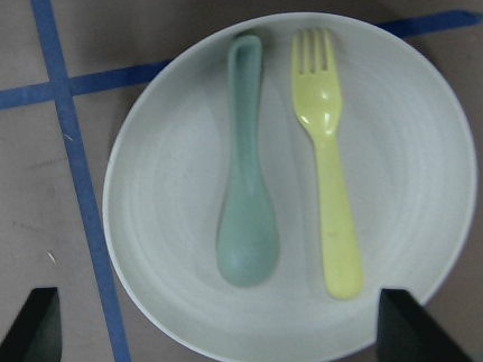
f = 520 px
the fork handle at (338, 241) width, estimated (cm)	1.5
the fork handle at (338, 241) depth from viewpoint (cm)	26.1
